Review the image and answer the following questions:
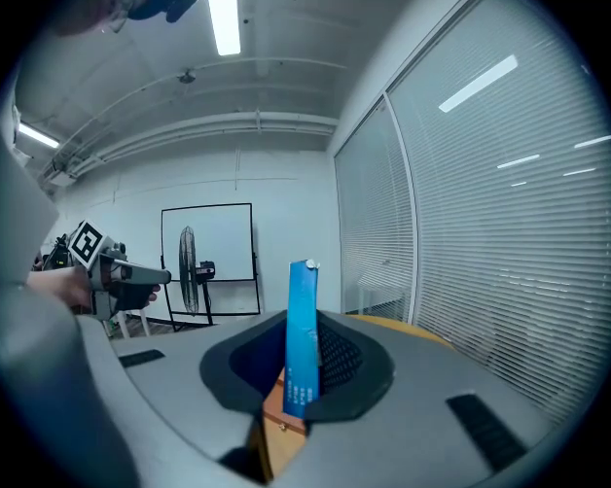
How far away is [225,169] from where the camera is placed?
1.946 meters

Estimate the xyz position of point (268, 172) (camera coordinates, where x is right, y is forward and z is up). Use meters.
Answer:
(-0.572, 2.076, 1.093)

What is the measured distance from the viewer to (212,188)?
6.279 ft

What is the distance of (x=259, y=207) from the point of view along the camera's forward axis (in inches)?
80.99

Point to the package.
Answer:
[303, 327]

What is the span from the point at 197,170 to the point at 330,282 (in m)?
2.714

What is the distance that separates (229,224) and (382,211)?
167.3cm

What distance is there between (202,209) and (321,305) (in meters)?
2.149

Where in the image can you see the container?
(279,422)

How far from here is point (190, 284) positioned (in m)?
1.131

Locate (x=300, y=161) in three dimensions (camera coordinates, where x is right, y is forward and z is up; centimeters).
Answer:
(-8.4, 216.7, 131.6)

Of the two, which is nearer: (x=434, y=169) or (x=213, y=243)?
(x=434, y=169)

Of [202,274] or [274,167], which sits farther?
[274,167]

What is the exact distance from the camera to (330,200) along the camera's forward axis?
217.0cm

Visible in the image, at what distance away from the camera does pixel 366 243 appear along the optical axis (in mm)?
1398

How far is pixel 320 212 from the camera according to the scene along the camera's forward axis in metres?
2.208

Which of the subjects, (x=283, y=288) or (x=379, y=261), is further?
(x=283, y=288)

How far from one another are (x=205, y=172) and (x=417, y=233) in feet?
8.877

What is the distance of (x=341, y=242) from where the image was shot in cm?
194.5
